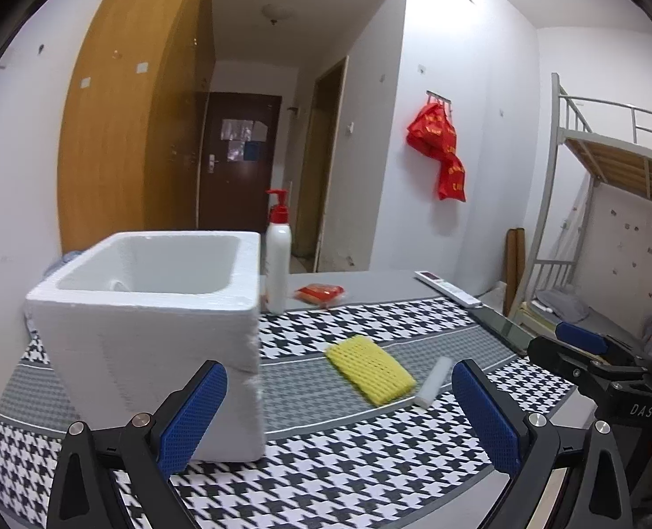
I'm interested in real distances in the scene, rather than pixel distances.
Query: How far is the spot at pixel (248, 208) away from the spot at pixel (146, 245)? No need to be exact.
Result: 12 feet
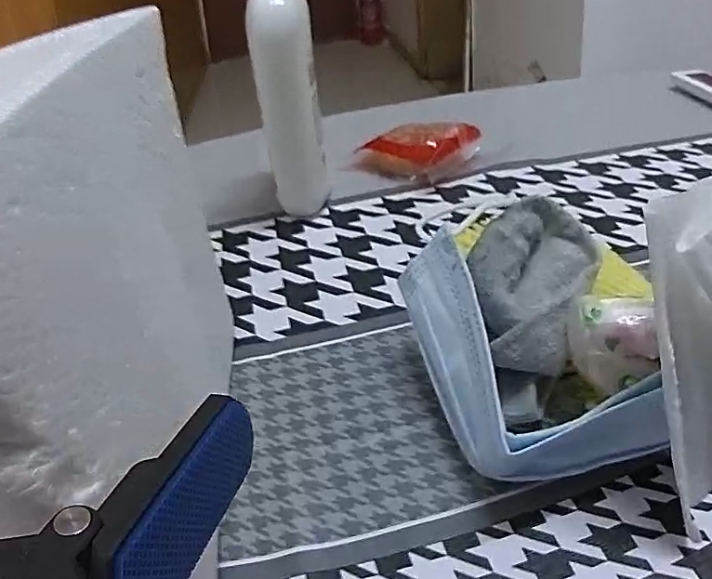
Query: How far is the spot at pixel (667, 217) away from the spot at pixel (470, 67)? No need to be exact.
Result: 7 feet
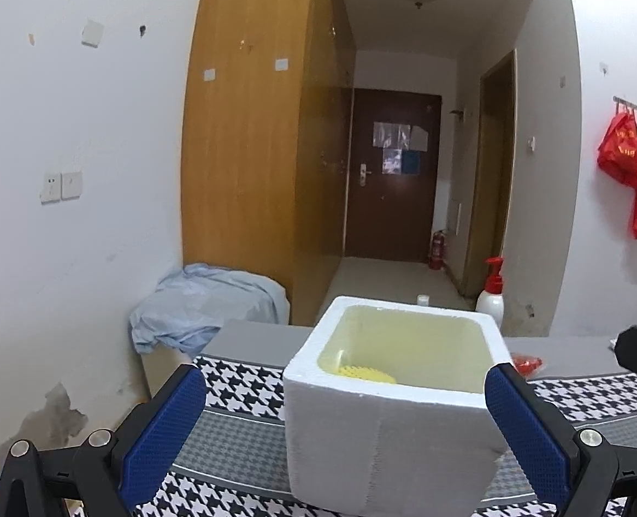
Query: How far is the spot at pixel (425, 229) away from the spot at pixel (426, 435)? No need to be exact.
Result: 13 feet
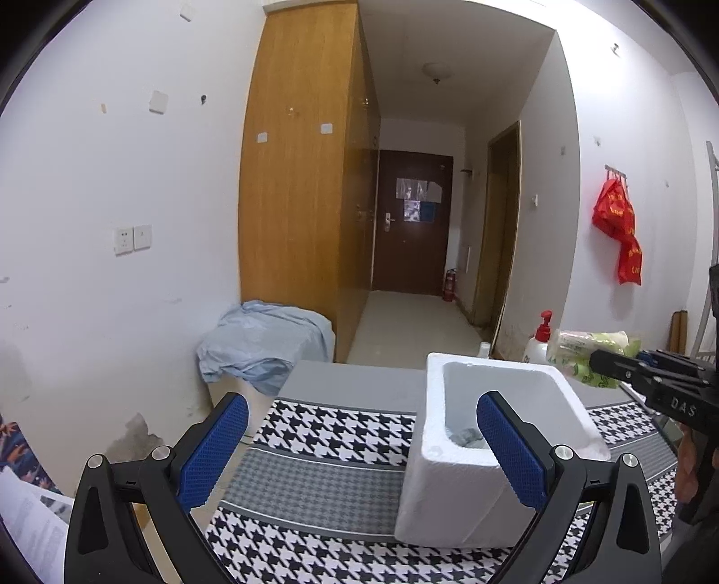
Query: How far is the spot at pixel (564, 152) away from the spot at pixel (344, 255)? No need to be exact.
Result: 5 feet
